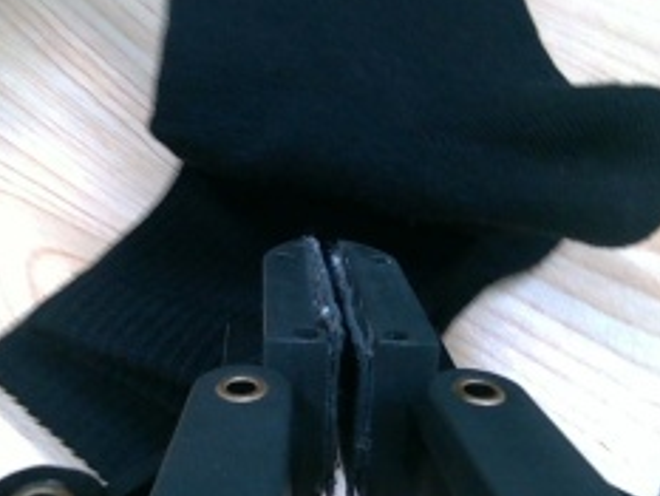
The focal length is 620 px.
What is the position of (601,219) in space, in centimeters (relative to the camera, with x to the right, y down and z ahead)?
(5.1, -0.5, 12.2)

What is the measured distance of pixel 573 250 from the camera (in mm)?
167

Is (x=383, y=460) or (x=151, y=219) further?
(x=151, y=219)

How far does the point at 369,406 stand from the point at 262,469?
0.022 metres

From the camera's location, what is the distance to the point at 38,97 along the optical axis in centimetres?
18.2

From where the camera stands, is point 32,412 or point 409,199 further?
point 409,199

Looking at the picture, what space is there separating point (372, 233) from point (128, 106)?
0.086 metres

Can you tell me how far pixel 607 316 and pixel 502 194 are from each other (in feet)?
0.146

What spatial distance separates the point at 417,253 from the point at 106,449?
0.280 ft

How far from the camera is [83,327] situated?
0.390 ft

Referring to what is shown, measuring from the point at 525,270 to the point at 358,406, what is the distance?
3.72 inches

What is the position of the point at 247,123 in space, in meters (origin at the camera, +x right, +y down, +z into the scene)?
(-0.021, -0.031, 0.154)

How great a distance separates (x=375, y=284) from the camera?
9.1 centimetres

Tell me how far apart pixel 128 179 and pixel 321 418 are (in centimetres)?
11.2

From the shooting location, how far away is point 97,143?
0.173 meters

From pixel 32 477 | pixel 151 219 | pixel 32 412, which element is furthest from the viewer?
pixel 151 219

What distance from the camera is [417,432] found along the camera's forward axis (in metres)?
0.077

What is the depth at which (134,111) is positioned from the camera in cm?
18.2

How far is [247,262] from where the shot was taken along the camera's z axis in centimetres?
14.5

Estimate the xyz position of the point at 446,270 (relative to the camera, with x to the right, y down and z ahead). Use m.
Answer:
(0.027, 0.006, 0.150)

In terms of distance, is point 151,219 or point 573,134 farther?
point 151,219

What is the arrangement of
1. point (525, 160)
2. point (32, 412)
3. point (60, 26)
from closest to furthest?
point (32, 412) < point (525, 160) < point (60, 26)

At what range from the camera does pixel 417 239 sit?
15.5 cm
